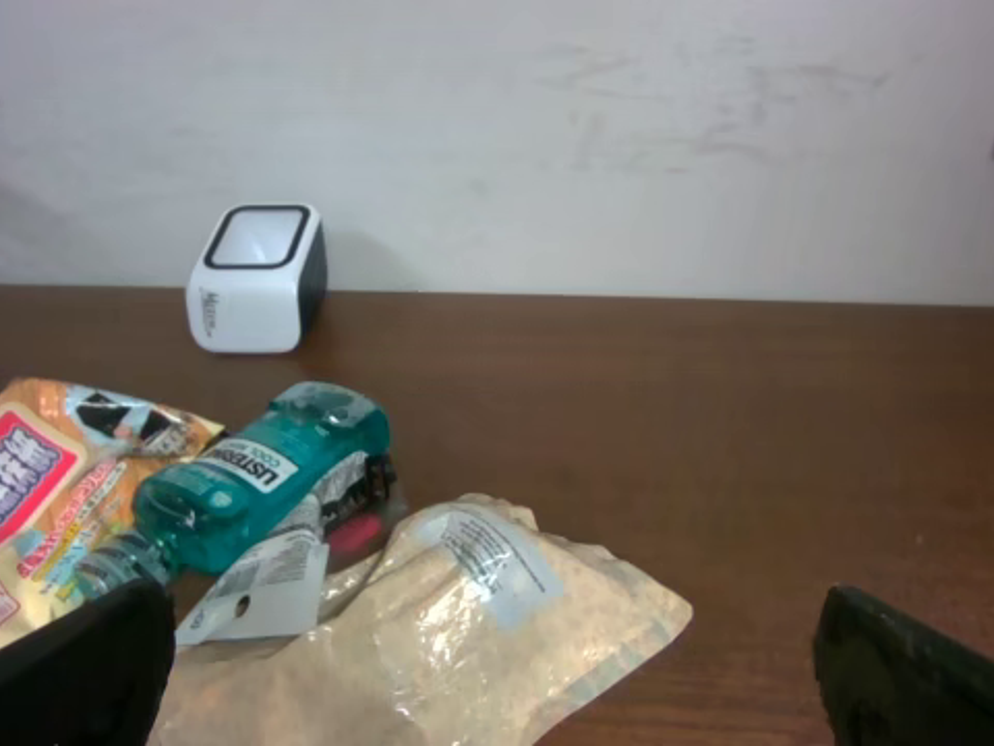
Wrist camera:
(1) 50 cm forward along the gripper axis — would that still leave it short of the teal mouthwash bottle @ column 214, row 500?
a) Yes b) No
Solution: b) No
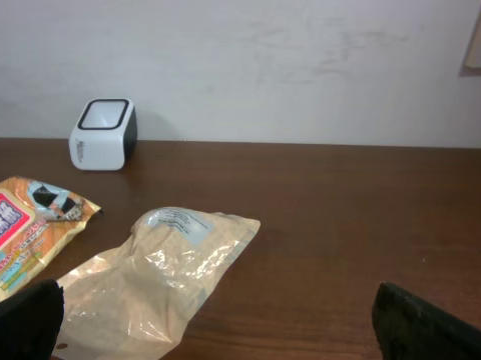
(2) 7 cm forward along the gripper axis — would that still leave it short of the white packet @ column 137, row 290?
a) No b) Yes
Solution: b) Yes
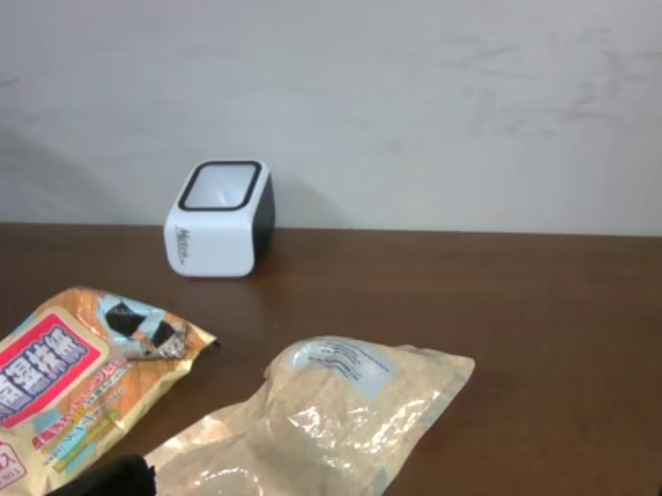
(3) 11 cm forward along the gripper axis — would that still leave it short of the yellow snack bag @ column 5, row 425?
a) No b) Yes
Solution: b) Yes
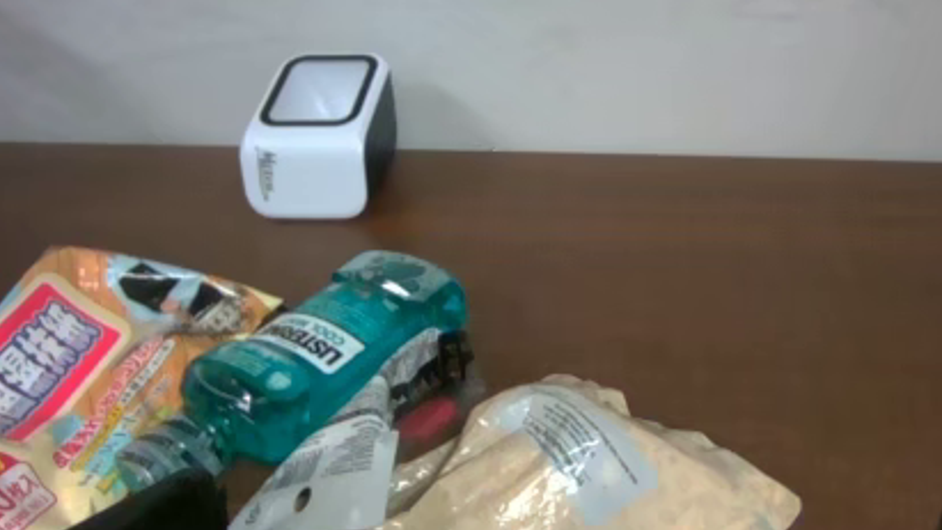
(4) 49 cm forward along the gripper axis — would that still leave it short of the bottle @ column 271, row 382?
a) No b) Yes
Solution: a) No
